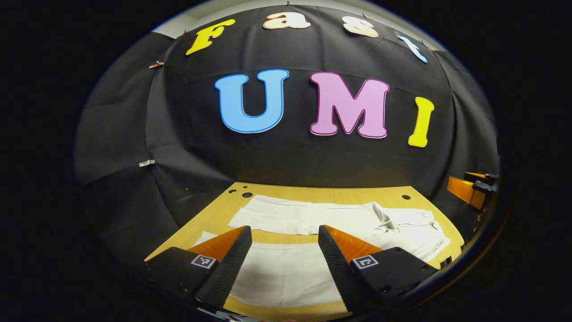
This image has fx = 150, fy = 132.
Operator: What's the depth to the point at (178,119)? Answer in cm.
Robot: Roughly 58 cm from the viewpoint.
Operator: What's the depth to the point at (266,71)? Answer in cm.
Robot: Roughly 45 cm from the viewpoint.
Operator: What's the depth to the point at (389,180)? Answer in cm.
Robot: Roughly 59 cm from the viewpoint.
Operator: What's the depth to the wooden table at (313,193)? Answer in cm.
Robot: Roughly 67 cm from the viewpoint.
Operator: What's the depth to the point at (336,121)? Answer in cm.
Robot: Roughly 51 cm from the viewpoint.
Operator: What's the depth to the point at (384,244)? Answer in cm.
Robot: Roughly 30 cm from the viewpoint.
